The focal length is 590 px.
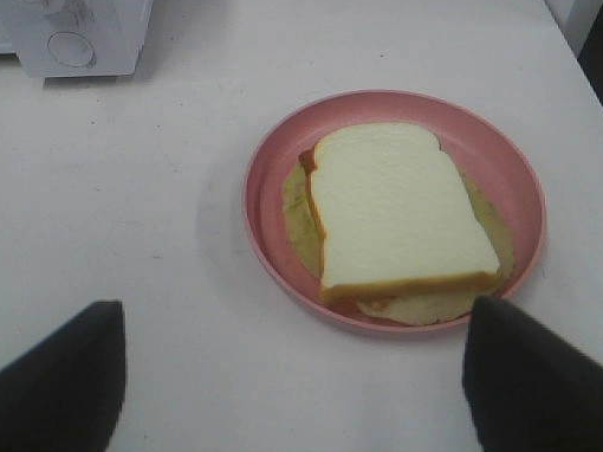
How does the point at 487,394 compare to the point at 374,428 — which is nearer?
the point at 487,394

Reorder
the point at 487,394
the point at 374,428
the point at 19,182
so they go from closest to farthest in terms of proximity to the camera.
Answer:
the point at 487,394 → the point at 374,428 → the point at 19,182

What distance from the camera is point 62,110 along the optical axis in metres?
0.506

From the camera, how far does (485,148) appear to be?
44.9 cm

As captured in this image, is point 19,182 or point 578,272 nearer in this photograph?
point 578,272

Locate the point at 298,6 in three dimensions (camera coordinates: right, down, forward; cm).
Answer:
(-0.3, -22.5, 59.4)

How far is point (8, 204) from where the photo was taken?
448 millimetres

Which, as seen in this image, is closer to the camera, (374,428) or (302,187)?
(374,428)

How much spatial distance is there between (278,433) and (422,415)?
0.085m

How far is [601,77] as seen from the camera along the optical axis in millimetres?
1466

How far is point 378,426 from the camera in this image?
1.154ft

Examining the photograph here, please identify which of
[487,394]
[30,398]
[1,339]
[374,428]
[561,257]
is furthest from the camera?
[561,257]

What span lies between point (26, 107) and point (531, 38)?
469mm

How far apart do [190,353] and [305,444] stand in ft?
0.295

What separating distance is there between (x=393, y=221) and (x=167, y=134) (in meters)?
0.220

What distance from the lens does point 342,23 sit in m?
0.578

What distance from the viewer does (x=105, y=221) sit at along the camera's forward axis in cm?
43.8

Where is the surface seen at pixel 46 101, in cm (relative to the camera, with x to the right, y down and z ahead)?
(-22.3, -11.0, 51.3)

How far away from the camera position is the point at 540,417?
0.093m

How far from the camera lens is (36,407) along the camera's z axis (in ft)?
0.271

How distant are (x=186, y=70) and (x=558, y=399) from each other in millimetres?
501

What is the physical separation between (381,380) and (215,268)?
0.441ft

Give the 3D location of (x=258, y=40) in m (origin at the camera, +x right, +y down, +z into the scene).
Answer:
(-0.042, -0.179, 0.562)
